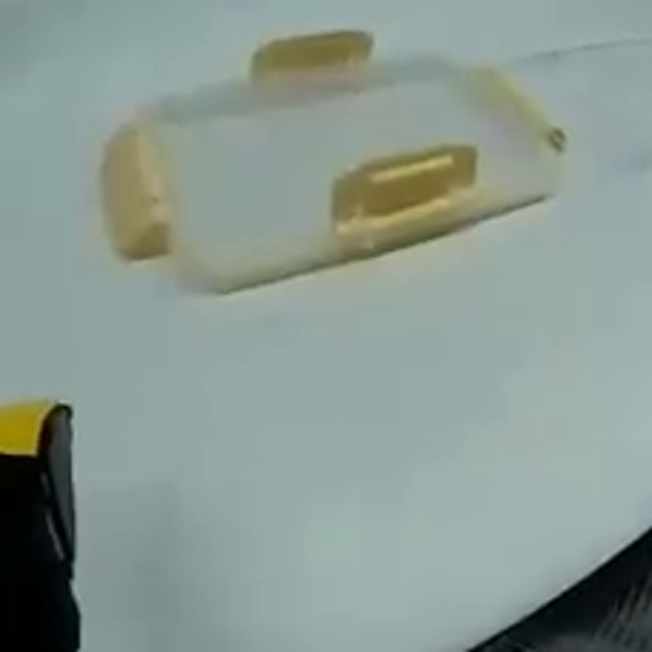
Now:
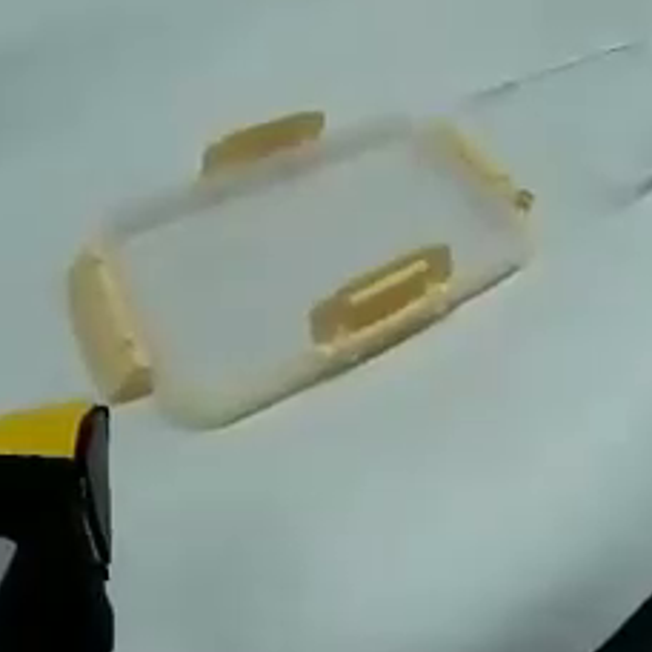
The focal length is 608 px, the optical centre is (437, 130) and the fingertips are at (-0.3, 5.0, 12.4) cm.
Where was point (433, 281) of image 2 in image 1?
[457, 184]
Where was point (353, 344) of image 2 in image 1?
[370, 230]
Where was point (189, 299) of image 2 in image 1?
[218, 179]
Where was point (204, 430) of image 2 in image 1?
[212, 293]
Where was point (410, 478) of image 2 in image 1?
[408, 366]
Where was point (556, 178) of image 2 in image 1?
[592, 134]
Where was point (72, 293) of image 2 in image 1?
[107, 159]
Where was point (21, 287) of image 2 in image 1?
[58, 154]
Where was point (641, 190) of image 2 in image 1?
out of view
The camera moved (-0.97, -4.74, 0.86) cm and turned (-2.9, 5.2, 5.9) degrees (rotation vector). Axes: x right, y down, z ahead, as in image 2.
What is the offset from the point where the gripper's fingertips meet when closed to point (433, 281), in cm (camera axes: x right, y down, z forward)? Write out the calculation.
In image 1: (457, 184)
Lens distortion: small
Without the rotation = (457, 184) rotated by (2.9, -5.2, -5.9) degrees = (406, 154)
Shift in y = 154 - 281 = -127 px
Pixels from centre = 154 - 130 = 24 px
Depth = (focal length * move down - pixels from centre * move ahead) / shift = (608 * (-4.74) - 24 * 0.86) / (-127) = (-2881.92 - 20.64) / (-127) = -2902.56 / (-127) = 22.9 cm
Right of the camera = (x - centre x) * depth / focal length = (433 - 437) * 22.9 / 608 = -0.2 cm
Down from the camera = (y - centre y) * depth / focal length = (281 - 130) * 22.9 / 608 = 5.7 cm
Offset = (right, down, depth) - fingertips = (-0.2, 5.7, 22.9) - (-0.3, 5.0, 12.4) = (0.1, 0.7, 10.5) cm
Between the fingers? no
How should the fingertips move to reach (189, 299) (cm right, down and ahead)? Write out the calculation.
In image 1: (218, 179)
Lens distortion: too large to triangulate
Estimated depth: about 21.9 cm
Right of the camera: about -9.8 cm
Down from the camera: about 6.7 cm
Offset = (right, down, depth) - fingertips = (-9.8, 6.7, 21.9) - (-0.3, 5.0, 12.4) = (-9.5, 1.7, 9.5) cm
Between the fingers? no
